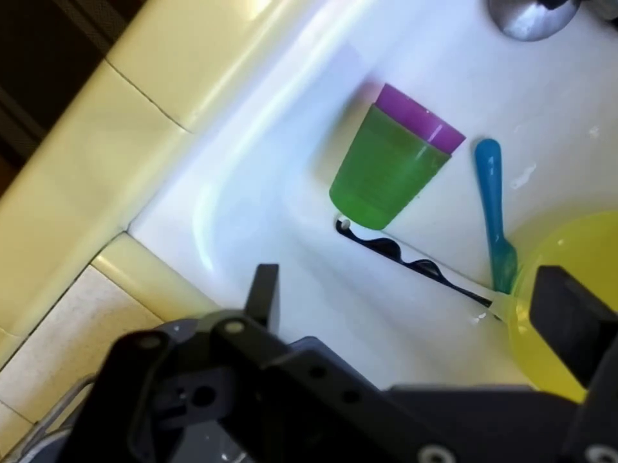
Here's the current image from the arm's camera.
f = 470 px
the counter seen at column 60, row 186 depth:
10 in
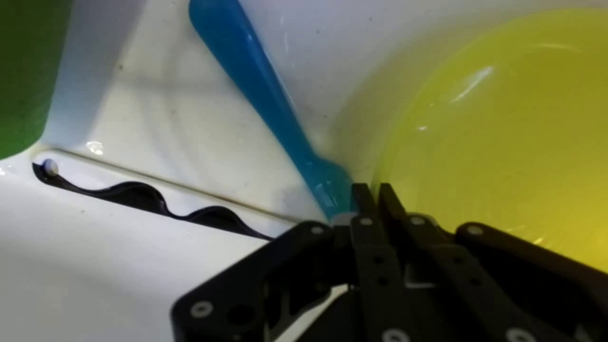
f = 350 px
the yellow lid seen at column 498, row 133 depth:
7 in
